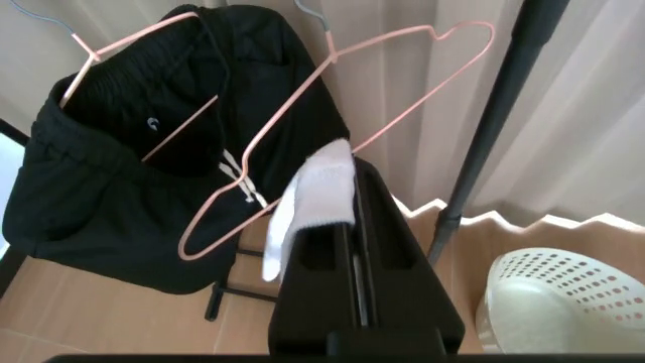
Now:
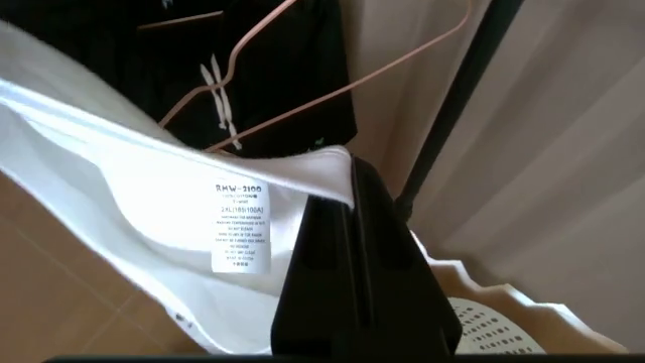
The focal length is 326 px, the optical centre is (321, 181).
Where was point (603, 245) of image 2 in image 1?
[630, 151]
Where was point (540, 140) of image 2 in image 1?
[538, 83]
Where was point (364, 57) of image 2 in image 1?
[339, 70]
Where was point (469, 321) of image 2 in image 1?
[528, 265]
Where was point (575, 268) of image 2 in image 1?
[609, 179]
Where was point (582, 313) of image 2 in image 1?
[628, 214]
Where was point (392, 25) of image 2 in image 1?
[357, 33]
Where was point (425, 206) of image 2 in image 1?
[444, 175]
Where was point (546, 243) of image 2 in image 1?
[573, 167]
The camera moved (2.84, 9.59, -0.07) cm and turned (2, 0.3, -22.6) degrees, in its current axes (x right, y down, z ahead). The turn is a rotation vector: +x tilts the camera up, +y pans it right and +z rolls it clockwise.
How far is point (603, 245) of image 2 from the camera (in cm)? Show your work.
Match in image 1: (630, 151)
Lens distortion: small
Without the rotation = (630, 151) rotated by (-2, -0.3, 22.6) degrees = (614, 283)
Parallax in y = 283 − 245 = 38 px
Pixels from centre = 283 − 181 = 102 px
Depth = (focal length × move down − pixels from centre × move ahead) / parallax = (326 × 9.59 − 102 × (-0.07)) / 38 = (3126.34 − (-7.14)) / 38 = 3133.48 / 38 = 82.5 cm
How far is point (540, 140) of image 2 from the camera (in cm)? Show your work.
Match in image 1: (538, 83)
Lens distortion: small
Without the rotation = (538, 83) rotated by (-2, -0.3, 22.6) degrees = (553, 185)
Parallax in y = 185 − 140 = 45 px
Pixels from centre = 185 − 181 = 4 px
Depth = (focal length × move down − pixels from centre × move ahead) / parallax = (326 × 9.59 − 4 × (-0.07)) / 45 = (3126.34 − (-0.28)) / 45 = 3126.62 / 45 = 69.5 cm
